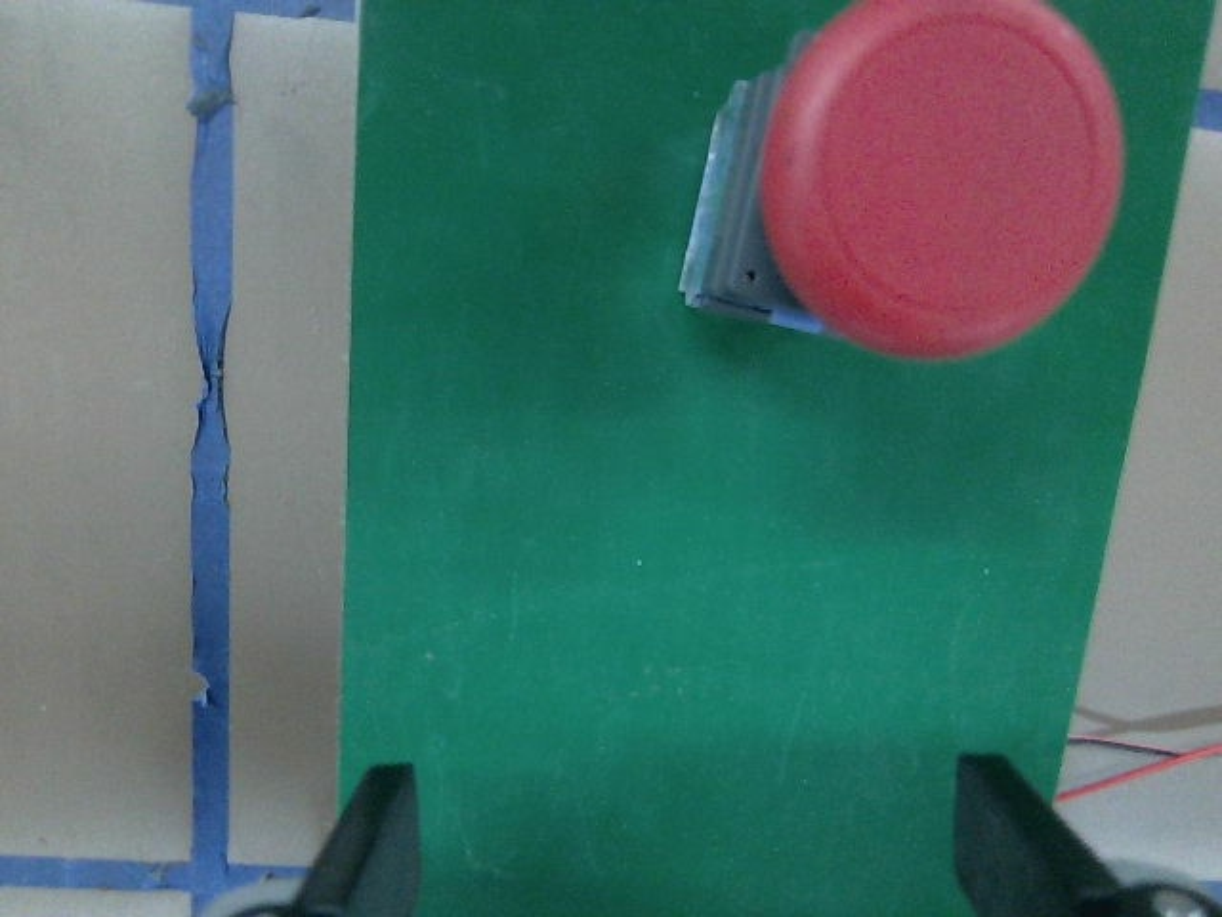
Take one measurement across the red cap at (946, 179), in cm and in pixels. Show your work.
Actual size ≈ 4.6 cm
Edge pixels: (760, 179), (1121, 179)
Size in the image = 1121 - 760 = 361 px
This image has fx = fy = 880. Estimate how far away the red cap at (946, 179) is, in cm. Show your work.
Distance = focal length × actual size / size in the image = 880 × 4.6 / 361 = 11.2 cm
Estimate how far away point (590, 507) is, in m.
0.167
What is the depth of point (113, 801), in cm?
24.8
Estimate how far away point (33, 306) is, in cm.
21.9
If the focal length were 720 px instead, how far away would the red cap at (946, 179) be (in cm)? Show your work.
Distance = focal length × actual size / size in the image = 720 × 4.6 / 361 = 9.2 cm
